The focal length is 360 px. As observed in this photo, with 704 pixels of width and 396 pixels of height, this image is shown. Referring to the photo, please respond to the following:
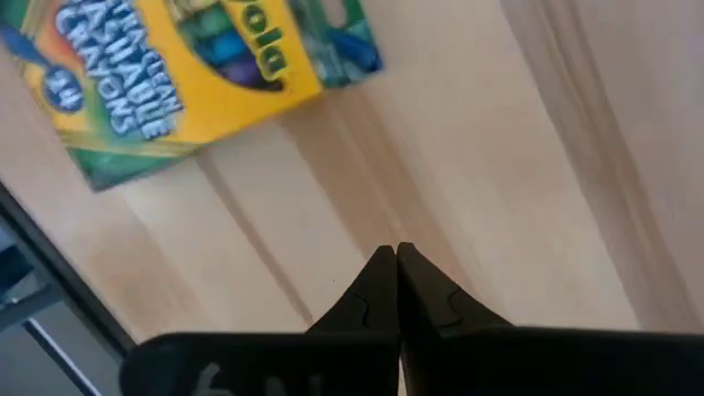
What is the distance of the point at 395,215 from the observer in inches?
5.63

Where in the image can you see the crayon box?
(188,66)

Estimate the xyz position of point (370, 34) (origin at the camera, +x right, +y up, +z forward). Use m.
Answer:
(0.005, 0.057, 0.123)

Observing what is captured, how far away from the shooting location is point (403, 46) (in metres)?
0.122

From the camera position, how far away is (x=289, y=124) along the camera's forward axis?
5.43 inches

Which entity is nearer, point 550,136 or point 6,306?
point 550,136

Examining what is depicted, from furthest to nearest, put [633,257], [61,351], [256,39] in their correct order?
[61,351] > [633,257] > [256,39]

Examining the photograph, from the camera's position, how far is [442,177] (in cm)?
13.5

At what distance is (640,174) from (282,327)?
159 millimetres

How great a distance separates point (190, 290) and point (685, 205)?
206 mm

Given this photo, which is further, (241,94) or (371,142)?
(371,142)

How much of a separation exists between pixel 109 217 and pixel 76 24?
0.296 feet

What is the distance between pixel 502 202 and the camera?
0.134 meters

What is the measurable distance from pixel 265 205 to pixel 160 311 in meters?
0.087

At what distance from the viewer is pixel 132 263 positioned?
17.3 centimetres

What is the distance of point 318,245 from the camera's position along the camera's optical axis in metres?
0.153

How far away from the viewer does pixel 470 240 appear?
0.141 m

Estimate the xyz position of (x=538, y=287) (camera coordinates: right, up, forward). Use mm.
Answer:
(74, -35, 143)
